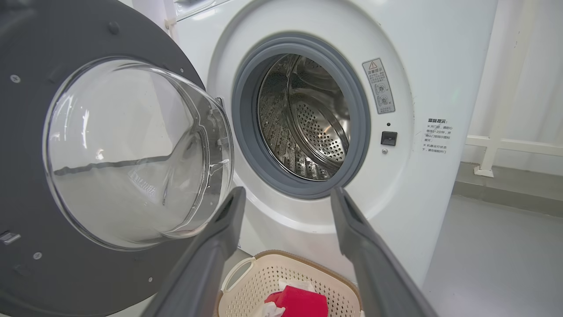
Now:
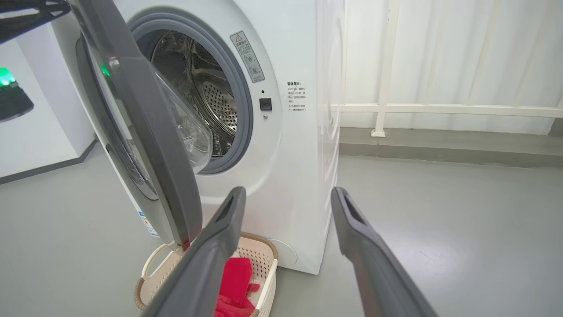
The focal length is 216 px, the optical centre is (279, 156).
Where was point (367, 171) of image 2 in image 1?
[465, 216]
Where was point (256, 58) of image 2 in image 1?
[389, 88]
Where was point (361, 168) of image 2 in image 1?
[458, 211]
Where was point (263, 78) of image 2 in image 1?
[393, 110]
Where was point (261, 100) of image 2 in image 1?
[384, 133]
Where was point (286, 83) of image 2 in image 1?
[427, 120]
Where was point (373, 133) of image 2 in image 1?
[477, 170]
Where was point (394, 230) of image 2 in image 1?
[504, 299]
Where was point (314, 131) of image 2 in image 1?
[452, 178]
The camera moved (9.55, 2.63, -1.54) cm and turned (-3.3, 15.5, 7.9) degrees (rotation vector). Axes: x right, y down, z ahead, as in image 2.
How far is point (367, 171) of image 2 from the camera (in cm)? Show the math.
In image 1: (465, 216)
Lens distortion: too large to triangulate
Depth ~ 102.0 cm
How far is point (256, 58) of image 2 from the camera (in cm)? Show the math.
In image 1: (389, 88)
Lens distortion: small
Without the rotation = (389, 88) rotated by (3.3, -15.5, -7.9) degrees = (314, 71)
Parallax in x = 314 - 256 = 58 px
Pixels from centre = 314 - 279 = 35 px
Depth = (focal length * move right - pixels from centre * move ahead) / parallax = (216 * 9.55 - 35 * (-1.54)) / 58 = (2062.8 - (-53.9)) / 58 = 2116.7 / 58 = 36.5 cm
